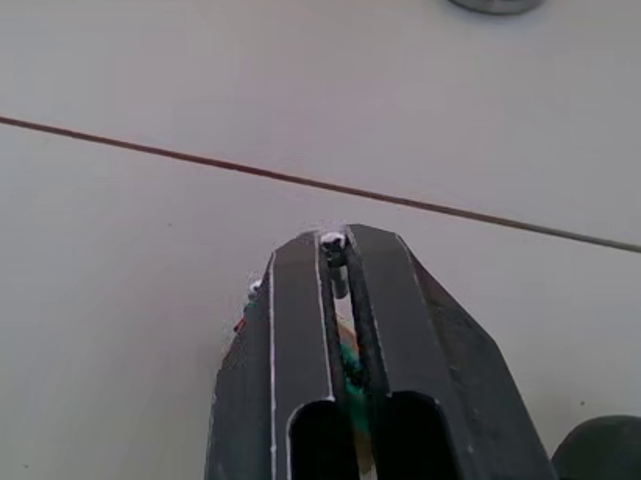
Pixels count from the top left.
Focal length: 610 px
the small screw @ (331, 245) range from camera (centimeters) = 9.0
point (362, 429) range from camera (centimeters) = 7.1
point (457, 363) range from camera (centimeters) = 6.7
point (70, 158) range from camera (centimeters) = 19.0
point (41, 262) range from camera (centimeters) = 16.6
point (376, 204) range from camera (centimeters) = 19.3
